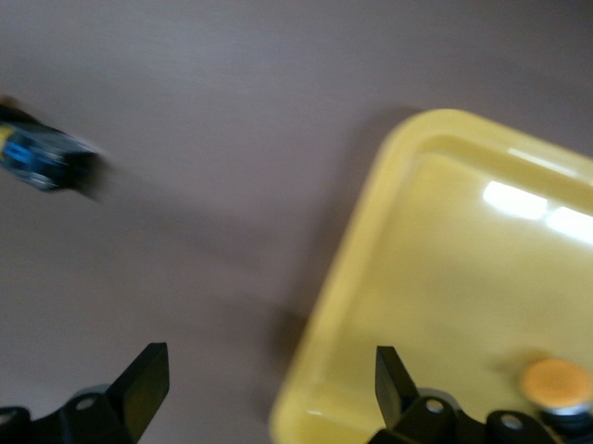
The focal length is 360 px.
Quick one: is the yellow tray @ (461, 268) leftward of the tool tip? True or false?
false
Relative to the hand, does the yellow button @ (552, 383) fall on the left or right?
right
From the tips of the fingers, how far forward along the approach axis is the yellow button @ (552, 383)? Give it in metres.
0.07
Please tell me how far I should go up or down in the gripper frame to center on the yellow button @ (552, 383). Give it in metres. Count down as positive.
0.06
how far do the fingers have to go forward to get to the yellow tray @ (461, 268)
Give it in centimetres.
9
